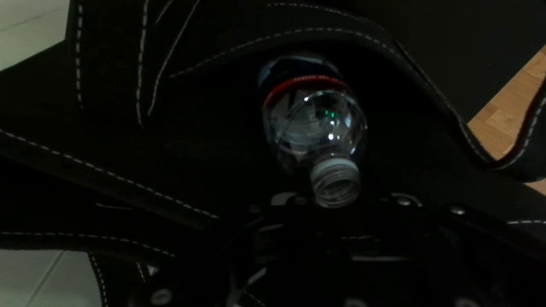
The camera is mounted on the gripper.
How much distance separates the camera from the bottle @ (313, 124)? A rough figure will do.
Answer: Approx. 16 cm.
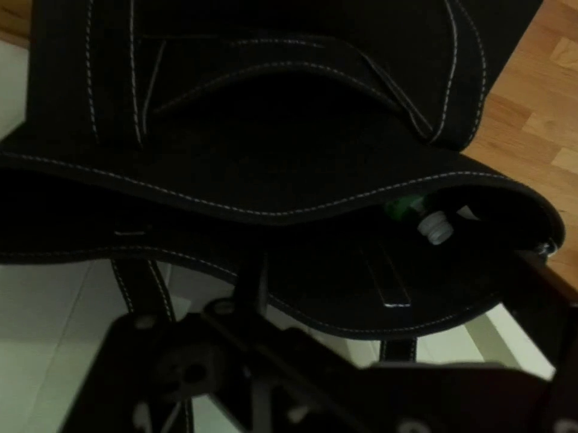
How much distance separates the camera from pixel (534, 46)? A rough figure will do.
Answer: Approx. 99 cm.
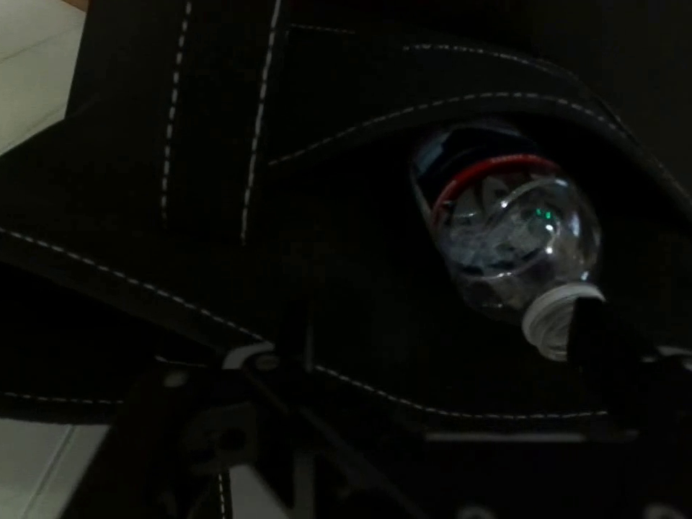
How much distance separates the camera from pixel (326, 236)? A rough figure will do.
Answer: Approx. 20 cm.
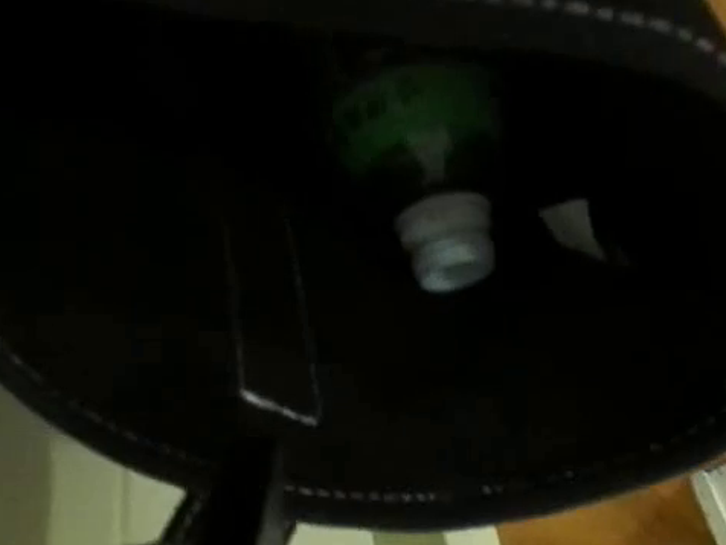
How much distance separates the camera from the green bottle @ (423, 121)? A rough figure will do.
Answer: Approx. 35 cm.
